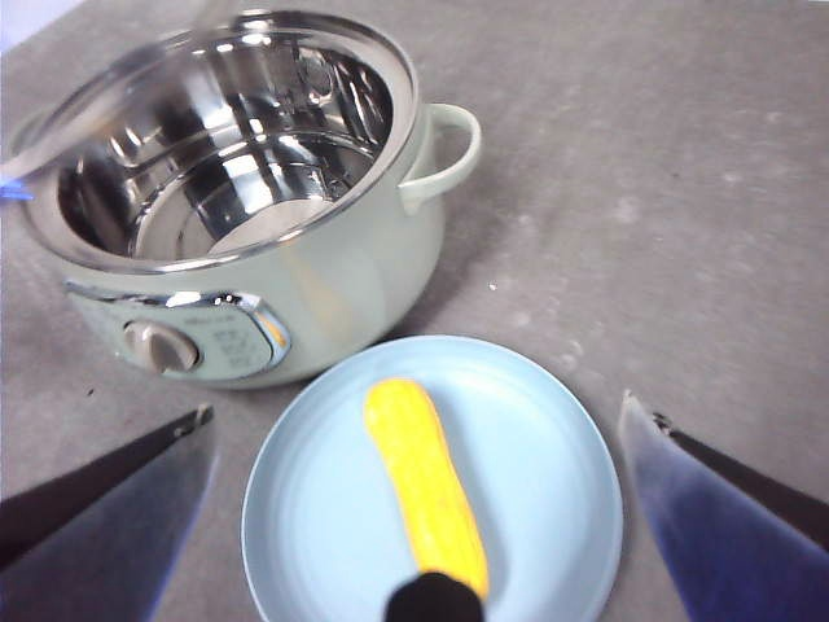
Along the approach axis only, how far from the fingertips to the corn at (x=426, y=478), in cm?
13.4 cm.
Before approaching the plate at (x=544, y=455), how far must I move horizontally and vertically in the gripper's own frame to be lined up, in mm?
Move the gripper 69 mm to the right and 127 mm down.
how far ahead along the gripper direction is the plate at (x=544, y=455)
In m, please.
About 0.167 m along the axis.
